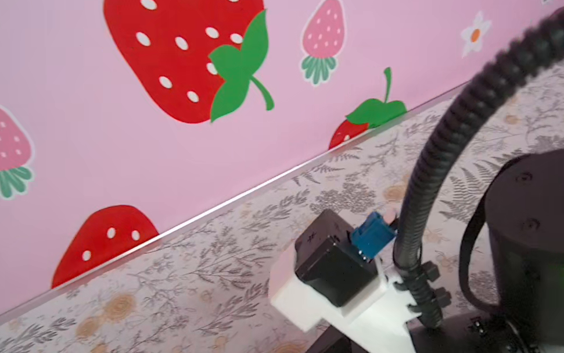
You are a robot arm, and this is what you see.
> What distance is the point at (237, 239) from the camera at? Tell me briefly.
Around 49.6cm.
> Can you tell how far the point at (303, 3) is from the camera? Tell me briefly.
Close to 51.8cm.
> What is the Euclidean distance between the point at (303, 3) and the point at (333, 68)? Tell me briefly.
9.4cm or so.
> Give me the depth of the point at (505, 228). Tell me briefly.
That's 15.6cm.
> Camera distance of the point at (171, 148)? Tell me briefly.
Approximately 51.3cm.
